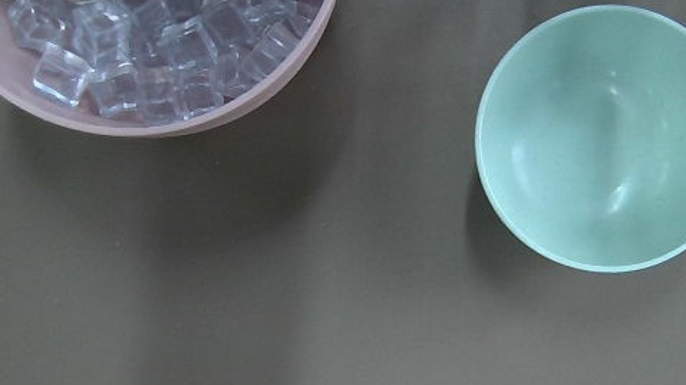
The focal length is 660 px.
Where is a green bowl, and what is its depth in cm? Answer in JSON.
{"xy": [612, 124], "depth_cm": 38.8}
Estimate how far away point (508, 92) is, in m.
0.359
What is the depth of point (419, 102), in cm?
39.5
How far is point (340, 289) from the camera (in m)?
0.394
